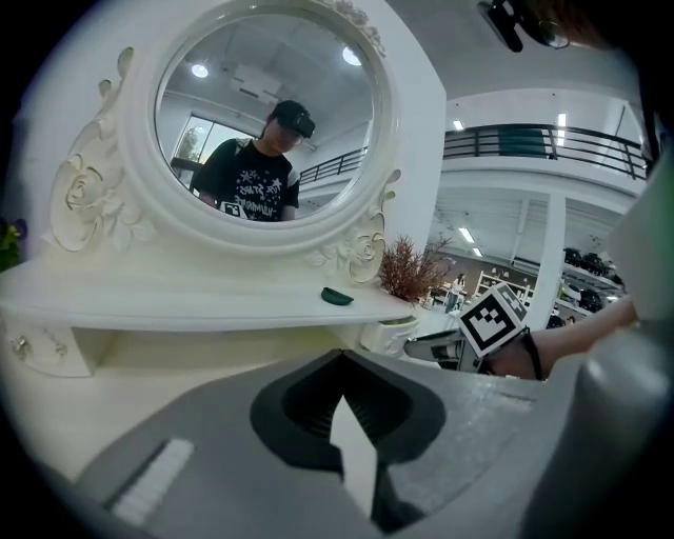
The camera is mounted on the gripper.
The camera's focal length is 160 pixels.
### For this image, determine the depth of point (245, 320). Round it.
It's about 14 centimetres away.

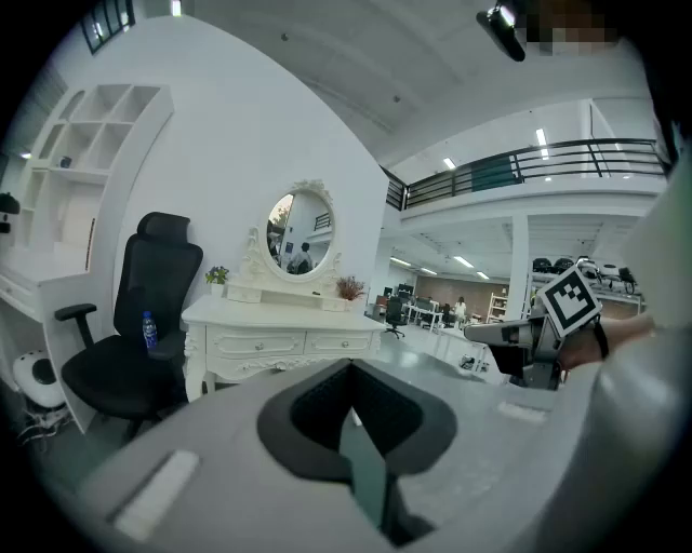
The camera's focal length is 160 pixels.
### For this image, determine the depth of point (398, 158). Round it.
It's about 351 centimetres away.

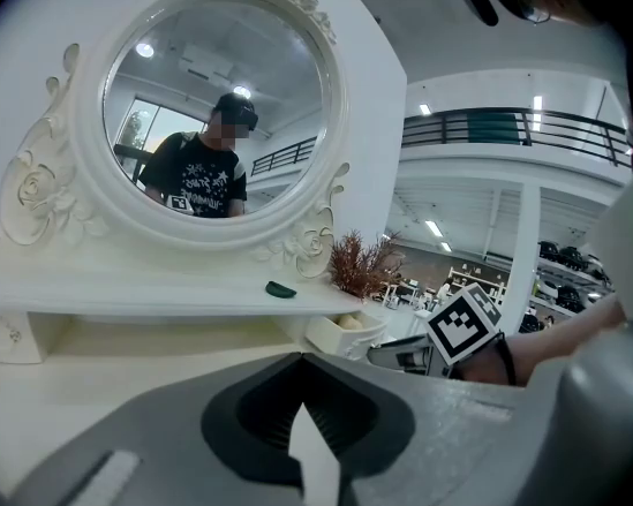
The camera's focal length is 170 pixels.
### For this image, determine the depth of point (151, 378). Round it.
It's about 11 centimetres away.

